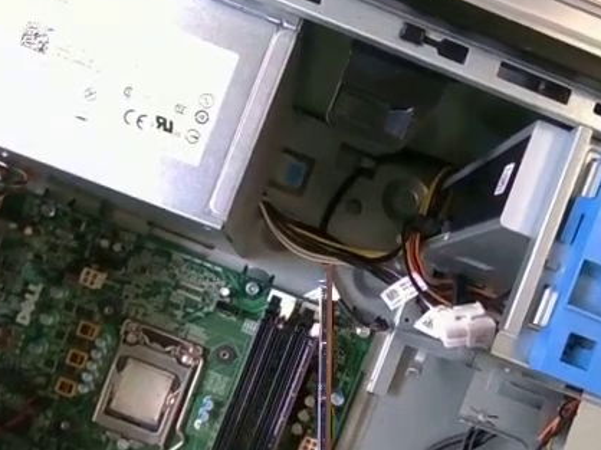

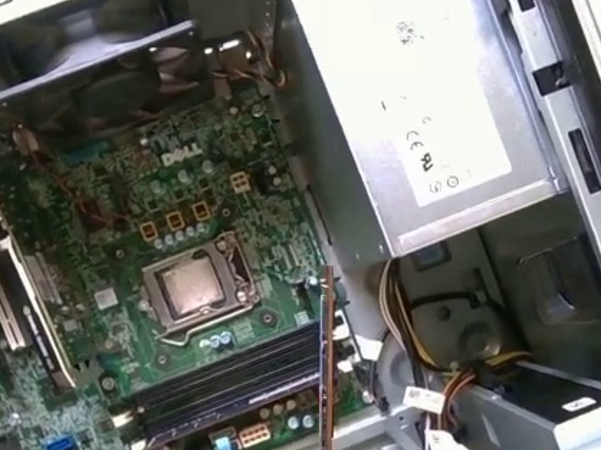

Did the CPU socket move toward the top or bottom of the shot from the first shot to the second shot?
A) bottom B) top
B) top

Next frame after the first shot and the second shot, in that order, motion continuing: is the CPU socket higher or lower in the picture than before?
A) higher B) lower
A) higher

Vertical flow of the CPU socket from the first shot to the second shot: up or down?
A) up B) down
A) up

